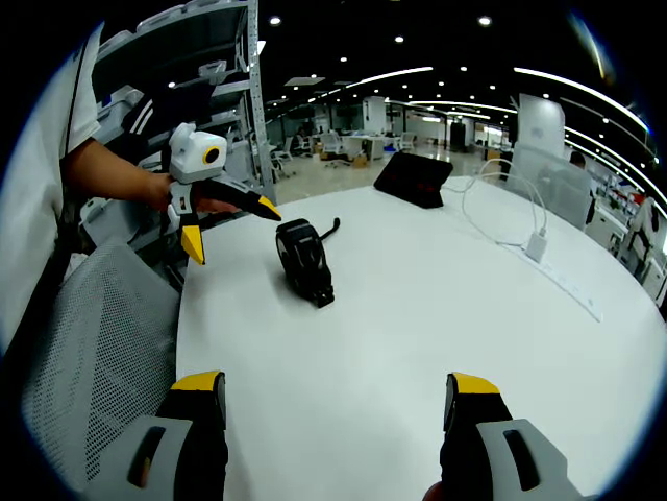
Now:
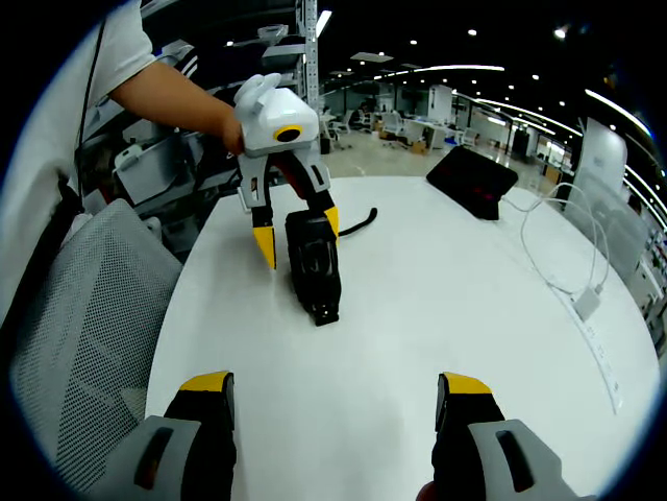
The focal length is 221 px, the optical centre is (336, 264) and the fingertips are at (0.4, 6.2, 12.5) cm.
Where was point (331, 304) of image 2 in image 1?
[327, 289]
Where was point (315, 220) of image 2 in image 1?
[301, 226]
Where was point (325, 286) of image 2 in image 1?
[319, 274]
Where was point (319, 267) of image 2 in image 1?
[314, 258]
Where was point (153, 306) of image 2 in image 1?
[160, 334]
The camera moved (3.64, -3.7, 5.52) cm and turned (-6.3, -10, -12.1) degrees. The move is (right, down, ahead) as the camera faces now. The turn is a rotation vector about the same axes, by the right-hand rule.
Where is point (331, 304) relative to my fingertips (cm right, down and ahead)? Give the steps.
Match in image 1: (327, 289)
Lens distortion: small
With the camera's turn undone = (327, 289) rotated by (6.3, 10, 12.1) degrees = (363, 266)
Shift in y = 266 − 304 = -38 px
Pixels from centre = 266 − 264 = 2 px
Depth = (focal length × move down − pixels from centre × move ahead) / shift = (221 × (-3.7) − 2 × 5.52) / (-38) = (-817.7 − 11.04) / (-38) = -828.74 / (-38) = 21.8 cm
Right of the camera = (x − centre x) × depth / focal length = (331 − 336) × 21.8 / 221 = -0.5 cm
Down from the camera = (y − centre y) × depth / focal length = (304 − 264) × 21.8 / 221 = 3.9 cm
From the fingertips = (right, down, depth) − fingertips = (-0.5, 3.9, 21.8) − (0.4, 6.2, 12.5) = (-0.9, -2.3, 9.3) cm
Is that point where the fingertips would close? no
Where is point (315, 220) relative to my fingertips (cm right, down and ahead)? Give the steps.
Match in image 1: (301, 226)
Lens distortion: small
With the camera's turn undone = (301, 226) rotated by (6.3, 10, 12.1) degrees = (351, 198)
Shift in x = 351 − 315 = 36 px
Pixels from centre = 351 − 336 = 15 px
Depth = (focal length × move right − pixels from centre × move ahead) / shift = (221 × 3.64 − 15 × 5.52) / 36 = (804.44 − 82.8) / 36 = 721.64 / 36 = 20.0 cm
Right of the camera ≈ -2.0 cm
Down from the camera ≈ -4.1 cm
From the fingertips = (right, down, depth) − fingertips = (-2.0, -4.1, 20.0) − (0.4, 6.2, 12.5) = (-2.4, -10.3, 7.5) cm
Is that point where the fingertips would close? no
